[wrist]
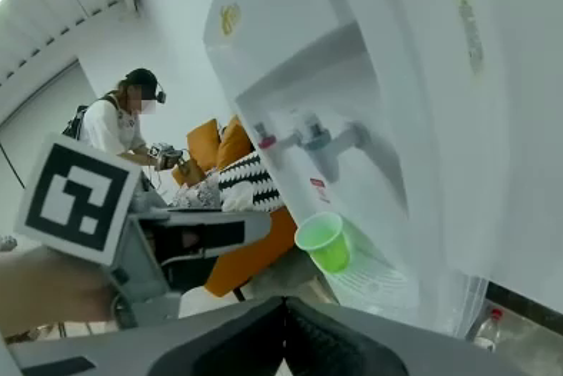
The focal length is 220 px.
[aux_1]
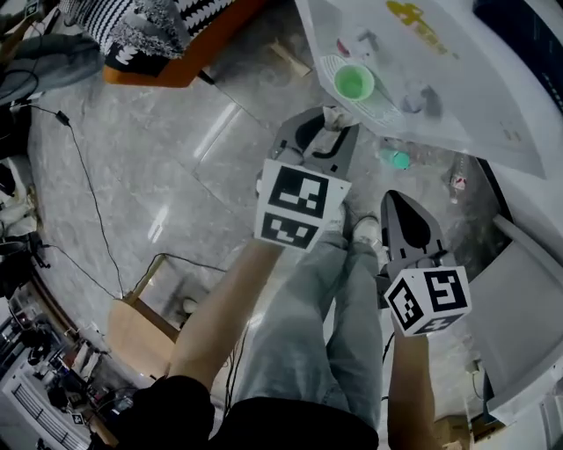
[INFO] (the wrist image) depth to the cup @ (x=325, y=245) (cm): 29.2
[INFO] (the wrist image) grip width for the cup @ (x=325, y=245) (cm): 6.6
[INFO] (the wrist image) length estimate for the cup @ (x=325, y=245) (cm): 9.6
